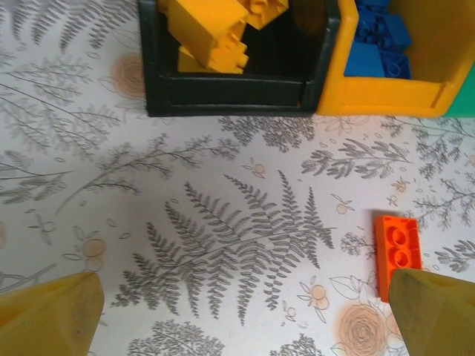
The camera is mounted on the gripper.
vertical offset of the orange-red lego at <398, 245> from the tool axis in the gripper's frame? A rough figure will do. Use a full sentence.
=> For the arm to point straight at the orange-red lego at <398, 245>, its up/down shift in the tool frame is 7 cm down.
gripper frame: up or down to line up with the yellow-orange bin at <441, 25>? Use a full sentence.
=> For pointing at the yellow-orange bin at <441, 25>, the required vertical shift in the gripper's frame is up.
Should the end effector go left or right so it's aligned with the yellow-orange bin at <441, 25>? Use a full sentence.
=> To reach the yellow-orange bin at <441, 25>, the hand has to go right.
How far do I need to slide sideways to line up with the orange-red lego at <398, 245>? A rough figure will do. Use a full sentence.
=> Measured sideways from the fingers, the position of the orange-red lego at <398, 245> is 12 cm to the right.
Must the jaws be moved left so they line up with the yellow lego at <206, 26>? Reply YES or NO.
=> YES
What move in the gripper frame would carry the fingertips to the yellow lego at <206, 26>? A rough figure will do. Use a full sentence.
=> Using the gripper's own axes, the move from the fingertips to the yellow lego at <206, 26> is 2 cm to the left, 8 cm up and 12 cm forward.
